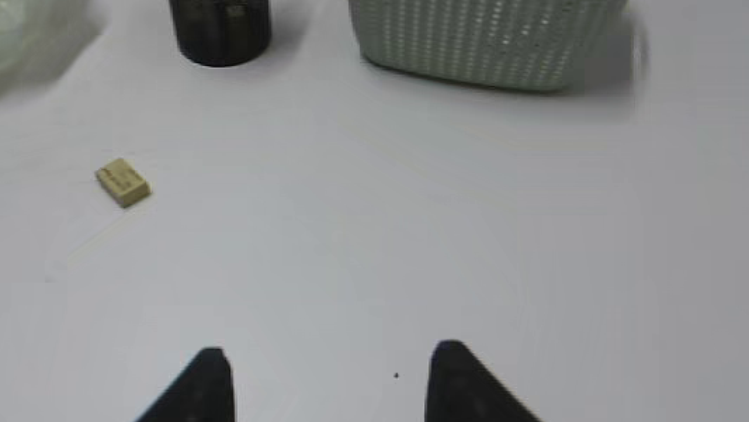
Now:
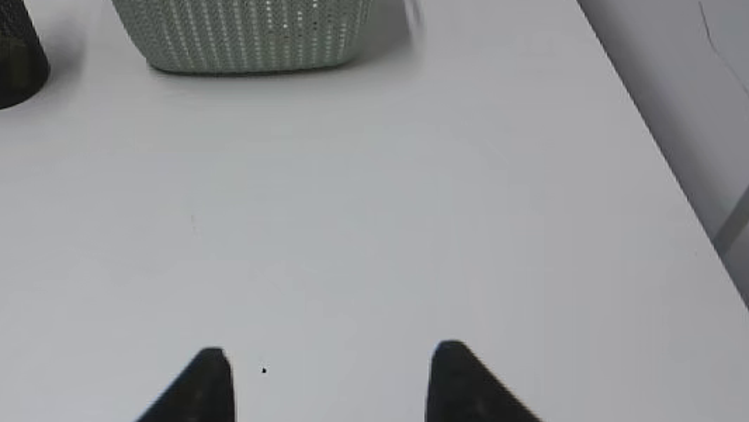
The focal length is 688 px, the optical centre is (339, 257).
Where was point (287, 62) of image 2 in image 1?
[496, 78]
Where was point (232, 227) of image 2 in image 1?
[400, 227]
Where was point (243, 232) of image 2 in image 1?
[410, 235]
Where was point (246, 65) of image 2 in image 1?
[455, 73]
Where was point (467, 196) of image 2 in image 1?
[653, 258]
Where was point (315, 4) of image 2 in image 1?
[543, 27]
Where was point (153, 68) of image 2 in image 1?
[364, 57]
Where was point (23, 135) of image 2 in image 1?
[233, 95]
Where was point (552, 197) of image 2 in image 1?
out of view
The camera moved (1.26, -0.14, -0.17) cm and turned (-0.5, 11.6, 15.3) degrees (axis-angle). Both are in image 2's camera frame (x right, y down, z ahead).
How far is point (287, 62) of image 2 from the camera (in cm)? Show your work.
Same point in image 1: (496, 78)
Lens distortion: small
With the camera's turn undone = (496, 78) rotated by (0.5, -11.6, -15.3) degrees = (304, 59)
Shift in x = 304 − 287 = 17 px
Pixels from centre = 304 − 339 = -35 px
Depth = (focal length × move right − pixels from centre × move ahead) ÷ shift = (688 × 1.26 − (-35) × (-0.17)) ÷ 17 = (866.88 − 5.95) ÷ 17 = 860.93 ÷ 17 = 50.6 cm
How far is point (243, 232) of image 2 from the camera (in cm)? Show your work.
Same point in image 1: (410, 235)
Lens distortion: small
With the camera's turn undone = (410, 235) rotated by (0.5, -11.6, -15.3) degrees = (263, 230)
Shift in x = 263 − 243 = 20 px
Pixels from centre = 263 − 339 = -76 px
Depth = (focal length × move right − pixels from centre × move ahead) ÷ shift = (688 × 1.26 − (-76) × (-0.17)) ÷ 20 = (866.88 − 12.92) ÷ 20 = 853.96 ÷ 20 = 42.7 cm
